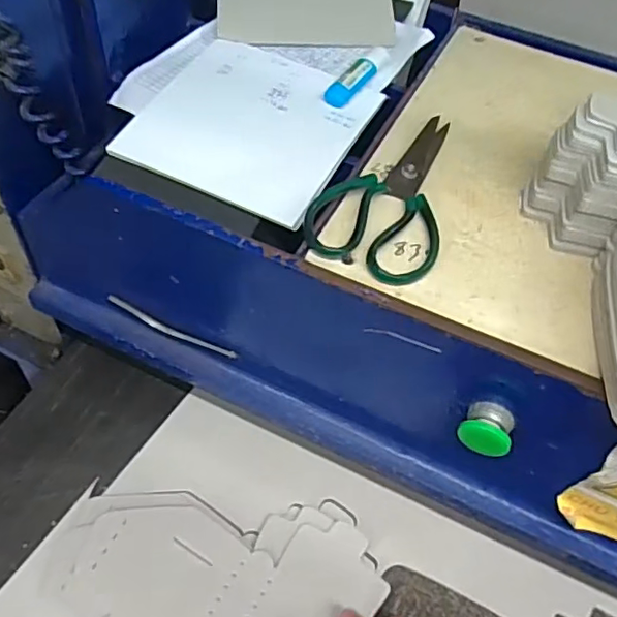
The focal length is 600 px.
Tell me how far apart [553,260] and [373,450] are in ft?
0.78

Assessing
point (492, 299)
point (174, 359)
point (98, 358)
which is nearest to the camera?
point (492, 299)

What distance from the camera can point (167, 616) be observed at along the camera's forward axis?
21.28 inches

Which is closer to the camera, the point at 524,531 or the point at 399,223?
the point at 399,223

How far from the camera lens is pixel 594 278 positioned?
46.8 cm

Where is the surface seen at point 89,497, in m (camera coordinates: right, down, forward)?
(-0.227, 0.196, 0.625)

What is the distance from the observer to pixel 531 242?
487 millimetres

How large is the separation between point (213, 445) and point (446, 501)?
0.26 m

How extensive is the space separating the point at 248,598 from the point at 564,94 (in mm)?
583

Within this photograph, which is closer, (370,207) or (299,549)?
(370,207)

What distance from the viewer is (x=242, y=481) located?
0.65 meters

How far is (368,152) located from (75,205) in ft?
0.94

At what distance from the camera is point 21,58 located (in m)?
0.51

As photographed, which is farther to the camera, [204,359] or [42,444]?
[42,444]

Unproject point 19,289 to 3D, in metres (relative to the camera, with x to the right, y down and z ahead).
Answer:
(-0.329, -0.021, 0.683)

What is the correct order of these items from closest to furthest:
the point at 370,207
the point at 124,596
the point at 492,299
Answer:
1. the point at 492,299
2. the point at 370,207
3. the point at 124,596

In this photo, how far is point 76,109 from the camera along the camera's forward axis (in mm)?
604

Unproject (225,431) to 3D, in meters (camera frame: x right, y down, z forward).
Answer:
(-0.094, 0.139, 0.682)

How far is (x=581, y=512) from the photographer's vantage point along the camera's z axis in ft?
1.66

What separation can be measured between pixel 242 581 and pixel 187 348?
0.750ft

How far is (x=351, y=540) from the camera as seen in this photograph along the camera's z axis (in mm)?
603

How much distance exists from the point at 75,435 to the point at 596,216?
56.7 centimetres

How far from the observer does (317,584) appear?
0.57 meters
